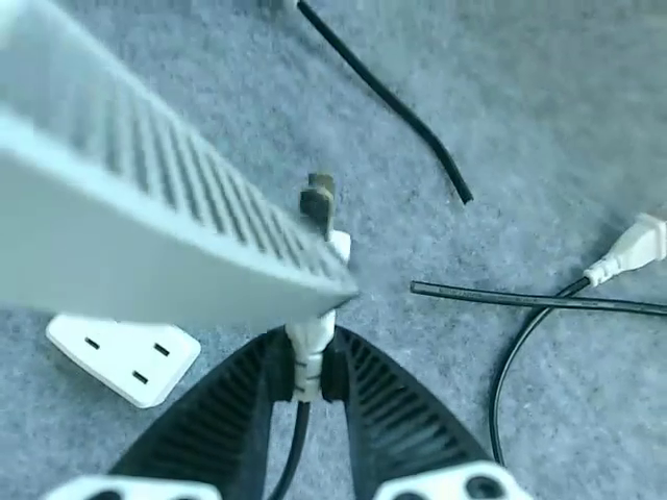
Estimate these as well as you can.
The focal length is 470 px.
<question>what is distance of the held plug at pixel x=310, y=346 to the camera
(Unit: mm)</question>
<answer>119 mm</answer>
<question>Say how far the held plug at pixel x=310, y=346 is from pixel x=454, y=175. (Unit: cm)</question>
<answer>13.2 cm</answer>
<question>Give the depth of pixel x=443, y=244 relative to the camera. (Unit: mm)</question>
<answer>216 mm</answer>
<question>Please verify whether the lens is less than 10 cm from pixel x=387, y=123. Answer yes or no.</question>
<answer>No</answer>
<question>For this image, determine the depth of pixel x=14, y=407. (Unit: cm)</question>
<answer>18.0 cm</answer>
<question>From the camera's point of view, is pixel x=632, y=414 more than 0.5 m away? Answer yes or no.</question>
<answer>No</answer>
